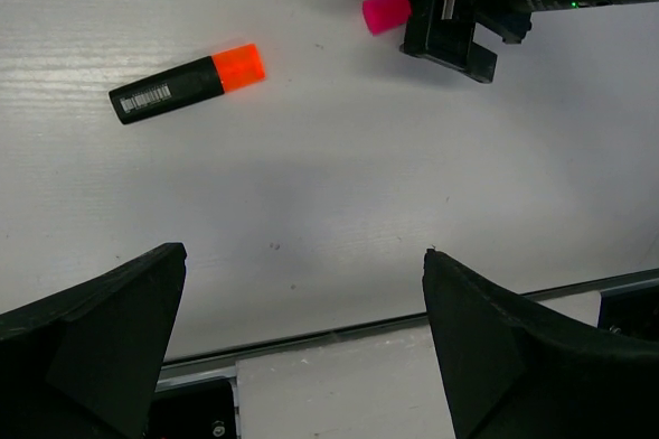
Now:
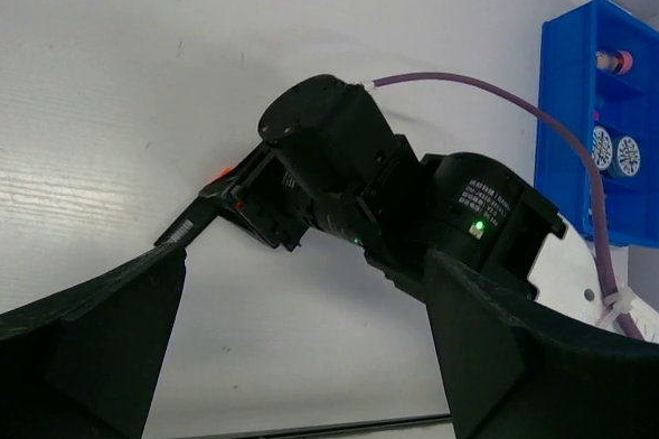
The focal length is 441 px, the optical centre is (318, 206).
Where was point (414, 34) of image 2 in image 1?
out of view
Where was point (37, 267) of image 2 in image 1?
[20, 179]
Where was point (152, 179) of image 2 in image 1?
[135, 41]
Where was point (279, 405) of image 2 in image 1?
[348, 299]
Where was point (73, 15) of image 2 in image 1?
out of view
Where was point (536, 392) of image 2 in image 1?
on the gripper
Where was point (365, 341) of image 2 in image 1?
[448, 215]
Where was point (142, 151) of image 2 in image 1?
[110, 1]
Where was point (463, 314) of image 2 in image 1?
on the gripper
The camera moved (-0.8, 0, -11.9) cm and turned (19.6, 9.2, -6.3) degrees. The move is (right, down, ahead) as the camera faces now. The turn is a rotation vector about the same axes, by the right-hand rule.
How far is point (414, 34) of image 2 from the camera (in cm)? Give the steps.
Match in image 1: out of view, so can't triangulate
Depth by eye ≈ 57.2 cm
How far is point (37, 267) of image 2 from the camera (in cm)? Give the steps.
Match in image 1: (20, 179)
Lens distortion: small
Without the rotation = (20, 179) rotated by (-19.6, -9.2, 6.3) degrees = (-111, 297)
Disparity in x = -111 - 37 = -148 px
Pixels from centre = -111 - 318 = -429 px
Depth = (focal length * move right - pixels from centre * move ahead) / disparity = (441 * (-0.8) - (-429) * (-11.9)) / (-148) = (-352.8 - 5105.1) / (-148) = -5457.9 / (-148) = 36.9 cm
